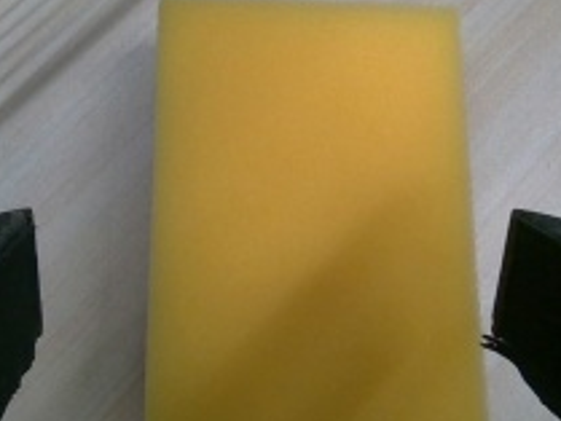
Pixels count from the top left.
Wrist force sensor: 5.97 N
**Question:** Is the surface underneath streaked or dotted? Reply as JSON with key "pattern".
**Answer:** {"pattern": "streaked"}

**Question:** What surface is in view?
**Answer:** A pale wood-grain surface

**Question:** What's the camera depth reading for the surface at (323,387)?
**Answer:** About 119 millimeters

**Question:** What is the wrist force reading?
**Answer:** 5.97 N

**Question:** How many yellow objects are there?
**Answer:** One

